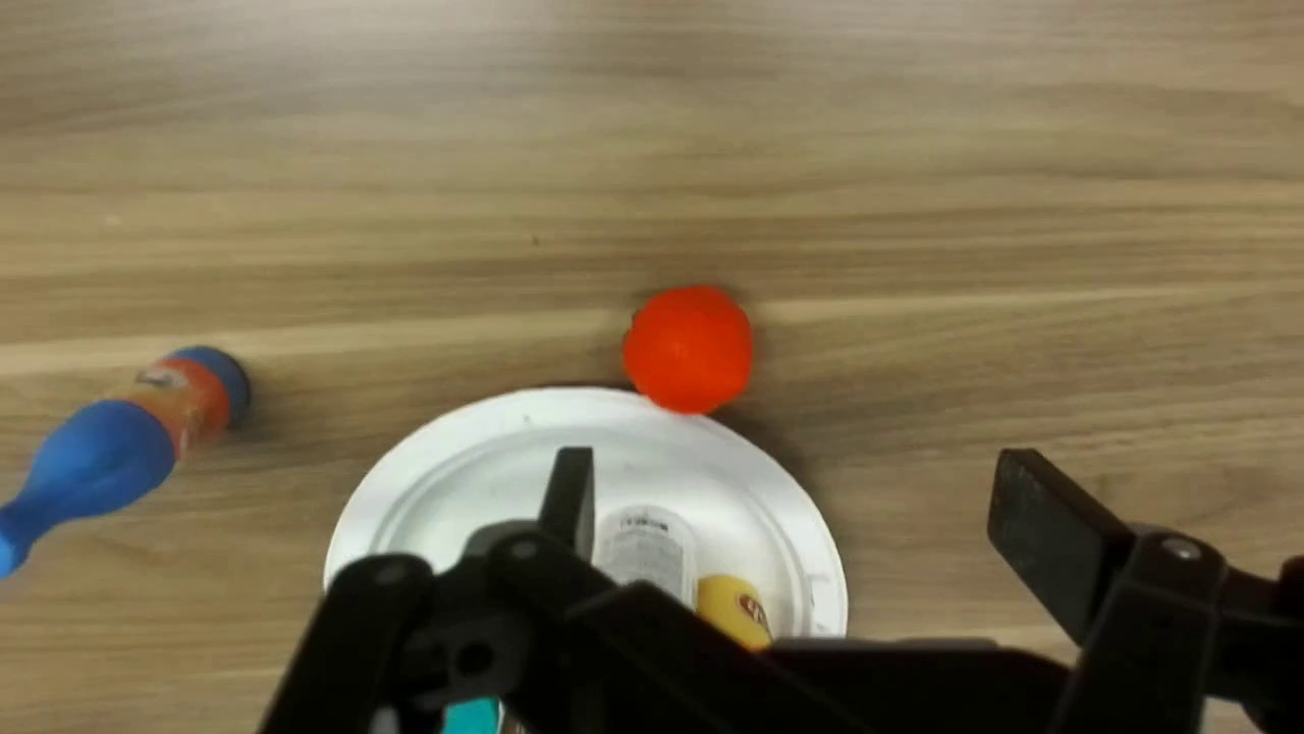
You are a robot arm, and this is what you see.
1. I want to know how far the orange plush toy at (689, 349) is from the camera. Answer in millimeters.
244
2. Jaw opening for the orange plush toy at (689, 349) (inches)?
1.8
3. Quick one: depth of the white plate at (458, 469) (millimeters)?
304
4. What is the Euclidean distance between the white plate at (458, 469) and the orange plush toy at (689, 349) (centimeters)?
11.8
